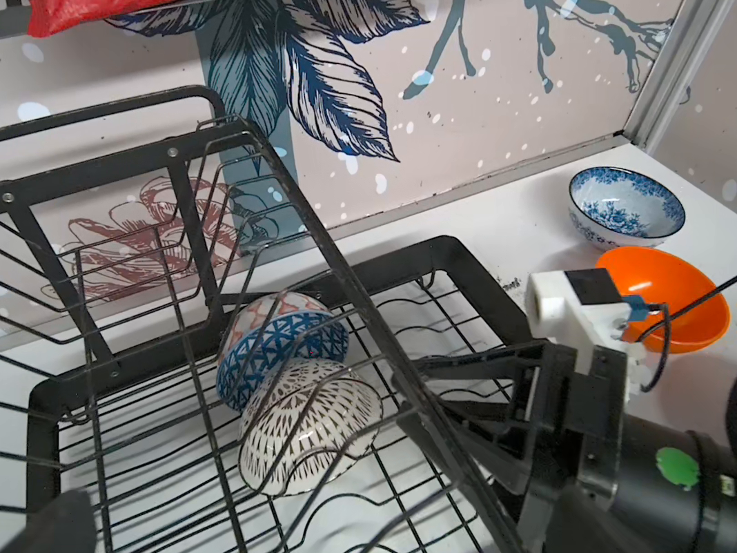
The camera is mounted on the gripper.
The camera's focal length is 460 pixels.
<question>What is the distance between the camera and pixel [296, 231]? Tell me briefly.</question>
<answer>In this image, the depth of pixel [296, 231] is roughly 23.5 inches.</answer>
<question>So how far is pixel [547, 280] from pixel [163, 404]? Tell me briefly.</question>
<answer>Measured point to point, pixel [547, 280] and pixel [163, 404] are 12.9 inches apart.</answer>
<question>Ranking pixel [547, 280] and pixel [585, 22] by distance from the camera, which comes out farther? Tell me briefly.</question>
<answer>Of the pair pixel [547, 280] and pixel [585, 22], the one farther out is pixel [585, 22].</answer>
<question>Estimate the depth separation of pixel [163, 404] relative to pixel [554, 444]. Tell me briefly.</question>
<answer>How much farther pixel [163, 404] is than pixel [554, 444] from the camera: 7.5 inches.</answer>
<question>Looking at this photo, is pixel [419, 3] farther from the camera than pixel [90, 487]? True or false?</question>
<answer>True</answer>
